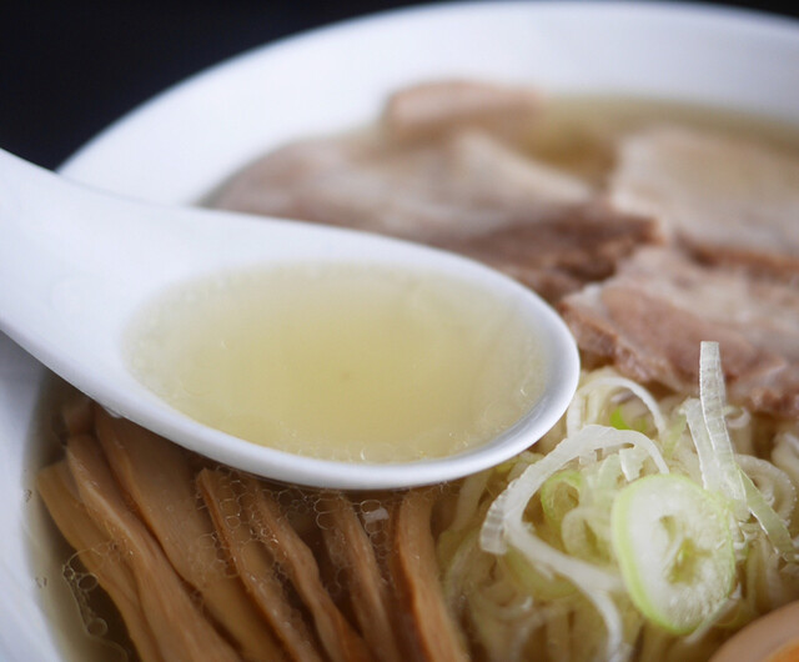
Can u tell how long the sliced chashu pork seen at [448, 187] is
(Unit: centimetres) Round it.
=> 8 cm
The sliced chashu pork seen at [448, 187] is how far from the camera (centimetres)? Round it.
=> 26 cm
